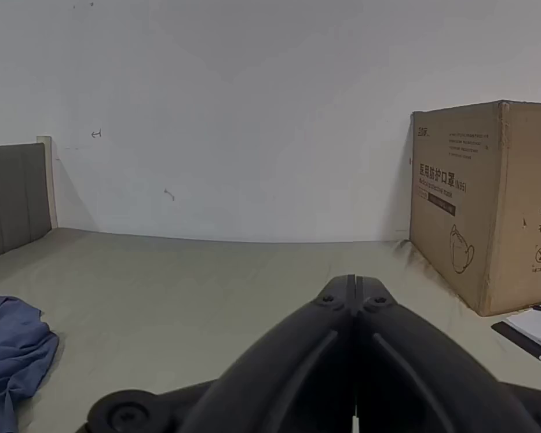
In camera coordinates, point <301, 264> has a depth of 40.8 in.
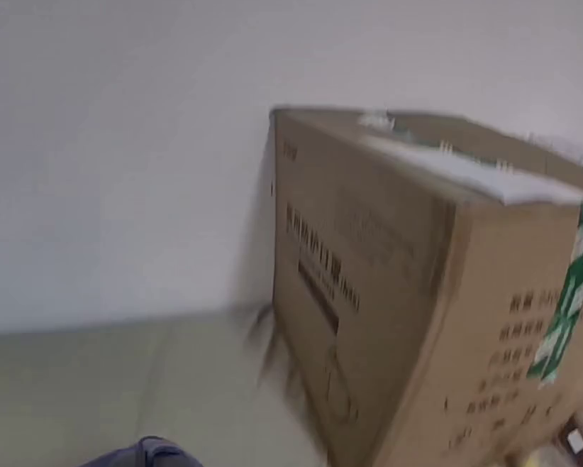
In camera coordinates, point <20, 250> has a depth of 31.8 in.
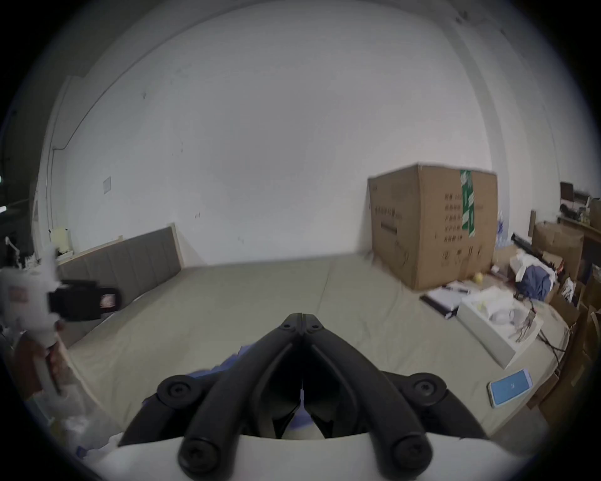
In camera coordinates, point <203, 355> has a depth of 15.8 in.
